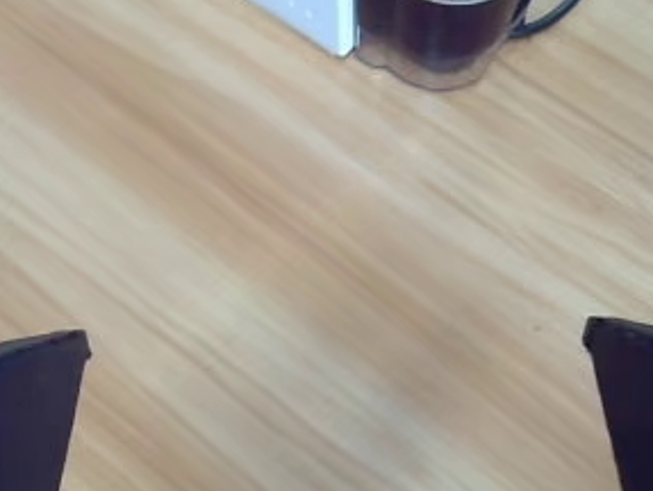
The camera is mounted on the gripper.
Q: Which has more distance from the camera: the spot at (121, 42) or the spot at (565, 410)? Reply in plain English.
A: Probably the spot at (121, 42).
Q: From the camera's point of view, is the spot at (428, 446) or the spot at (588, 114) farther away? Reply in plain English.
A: I think the spot at (588, 114).
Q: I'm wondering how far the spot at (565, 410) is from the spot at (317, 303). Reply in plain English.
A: 0.133m or so.
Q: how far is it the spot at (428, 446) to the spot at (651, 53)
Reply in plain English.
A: Around 0.250m.
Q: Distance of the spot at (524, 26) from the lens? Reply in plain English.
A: Roughly 0.396m.
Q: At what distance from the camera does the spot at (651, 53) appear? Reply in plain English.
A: Its depth is about 0.394m.
